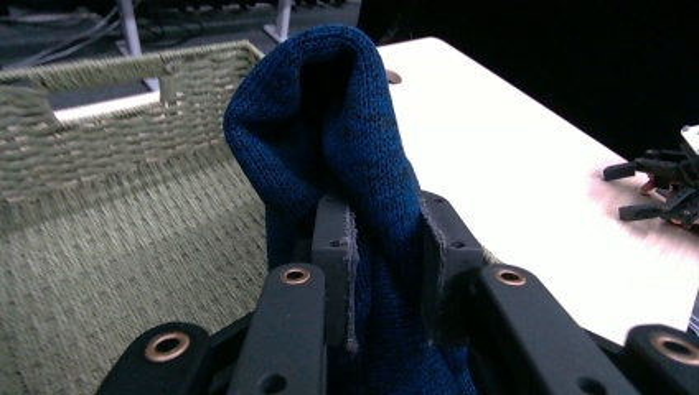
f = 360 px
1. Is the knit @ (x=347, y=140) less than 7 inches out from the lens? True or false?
True.
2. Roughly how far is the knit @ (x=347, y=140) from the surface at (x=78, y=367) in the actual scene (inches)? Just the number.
10.5
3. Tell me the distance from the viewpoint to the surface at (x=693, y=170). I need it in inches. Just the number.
18.4
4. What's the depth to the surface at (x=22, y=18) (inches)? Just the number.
60.8
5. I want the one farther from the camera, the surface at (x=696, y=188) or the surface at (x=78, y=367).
surface at (x=696, y=188)
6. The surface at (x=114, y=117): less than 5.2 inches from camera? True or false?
False.
